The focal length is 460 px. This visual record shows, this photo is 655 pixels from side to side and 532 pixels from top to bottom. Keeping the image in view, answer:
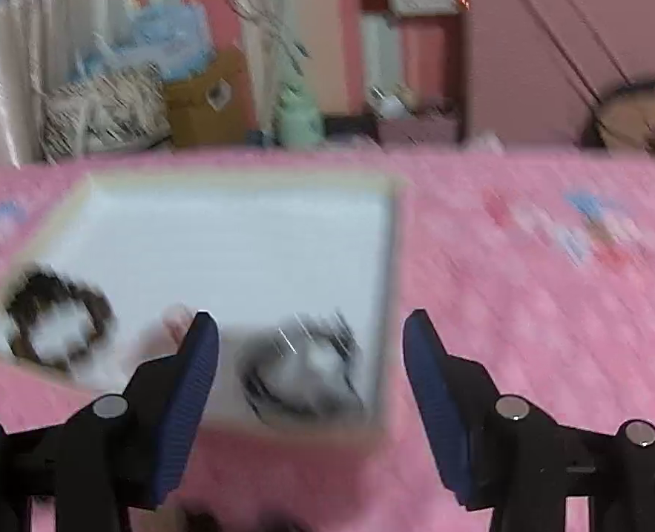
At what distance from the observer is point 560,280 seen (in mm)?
303

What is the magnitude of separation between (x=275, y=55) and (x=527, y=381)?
3.218ft

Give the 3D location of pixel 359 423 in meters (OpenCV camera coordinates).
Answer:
(0.019, 0.092, 0.256)

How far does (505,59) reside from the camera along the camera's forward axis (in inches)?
32.05

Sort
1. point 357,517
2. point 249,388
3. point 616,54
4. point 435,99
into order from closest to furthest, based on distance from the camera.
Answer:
point 357,517 → point 249,388 → point 616,54 → point 435,99

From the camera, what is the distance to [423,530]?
0.663 feet

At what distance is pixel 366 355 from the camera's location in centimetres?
29.1

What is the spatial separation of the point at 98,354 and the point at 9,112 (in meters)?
0.528

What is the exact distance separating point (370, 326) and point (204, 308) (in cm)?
12.3

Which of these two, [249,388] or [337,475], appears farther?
[249,388]

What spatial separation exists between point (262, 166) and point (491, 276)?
0.256 m

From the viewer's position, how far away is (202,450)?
250 mm

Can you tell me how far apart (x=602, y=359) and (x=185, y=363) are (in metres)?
0.266

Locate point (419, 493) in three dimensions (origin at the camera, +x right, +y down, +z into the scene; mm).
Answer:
(49, 122, 217)

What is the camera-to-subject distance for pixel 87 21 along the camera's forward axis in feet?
2.730

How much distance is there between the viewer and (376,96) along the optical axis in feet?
3.216

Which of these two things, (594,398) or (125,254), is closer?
(594,398)

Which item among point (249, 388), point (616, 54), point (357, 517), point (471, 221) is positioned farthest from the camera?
point (616, 54)

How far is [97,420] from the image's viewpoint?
0.240 ft

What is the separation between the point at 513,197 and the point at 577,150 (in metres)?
0.687

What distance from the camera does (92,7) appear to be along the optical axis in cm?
84.6

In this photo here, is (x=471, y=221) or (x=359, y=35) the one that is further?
(x=359, y=35)

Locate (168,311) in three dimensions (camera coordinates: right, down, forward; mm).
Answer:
(-119, 36, 330)
